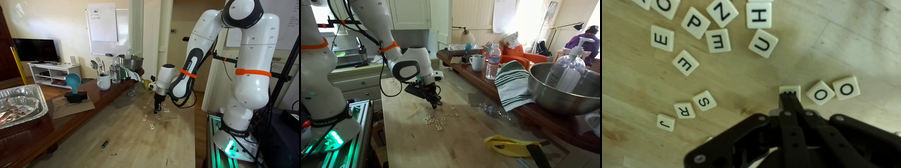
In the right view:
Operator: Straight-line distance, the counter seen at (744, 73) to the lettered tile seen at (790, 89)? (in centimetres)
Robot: 4.4 cm
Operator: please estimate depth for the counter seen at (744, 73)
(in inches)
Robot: 6.7 in
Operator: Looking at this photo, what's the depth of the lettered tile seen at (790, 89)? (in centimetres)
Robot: 17.0 cm
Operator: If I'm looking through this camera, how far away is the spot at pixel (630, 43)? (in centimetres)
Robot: 17.1 cm
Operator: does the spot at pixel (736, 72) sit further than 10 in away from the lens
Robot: No
